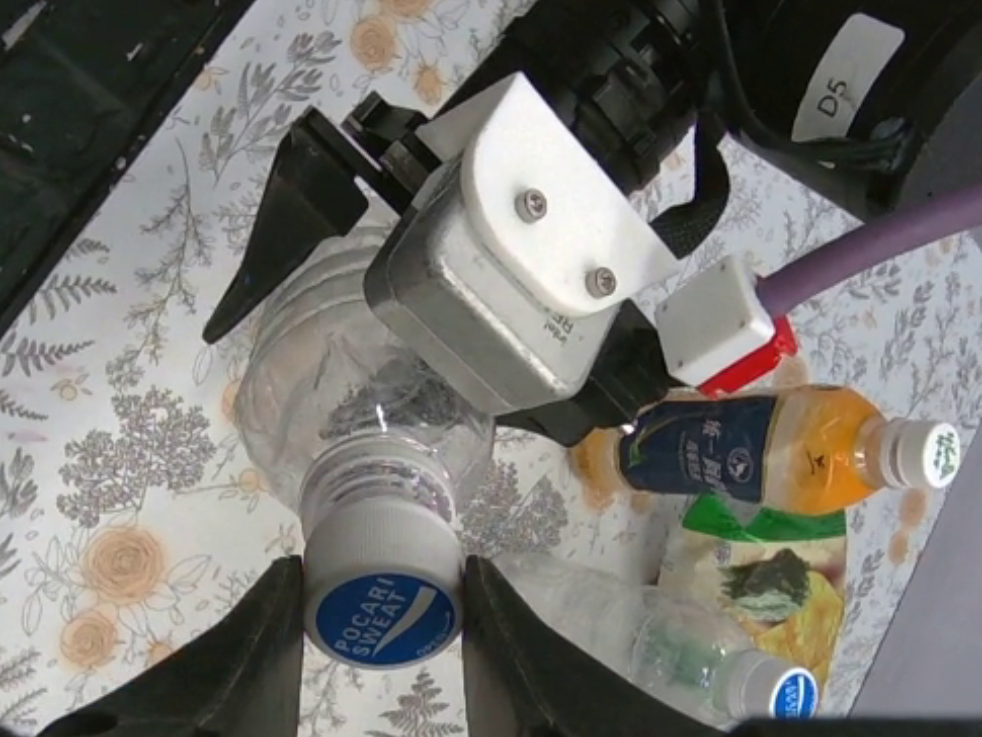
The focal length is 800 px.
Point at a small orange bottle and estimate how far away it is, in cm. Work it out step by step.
Position in the image: (808, 450)
Opposite edges: (632, 432), (958, 465)
Size in pixels = √((958 − 632)² + (465 − 432)²) = 328 px
True size ≈ 16.2 cm
Depth = focal length × true size ÷ size in pixels = 800 × 16.2 ÷ 328 = 39.5 cm
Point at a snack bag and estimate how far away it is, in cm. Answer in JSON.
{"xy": [768, 567], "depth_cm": 47.5}
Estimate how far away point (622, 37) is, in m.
0.196
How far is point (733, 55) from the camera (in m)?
0.190
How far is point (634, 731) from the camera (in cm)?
7.3
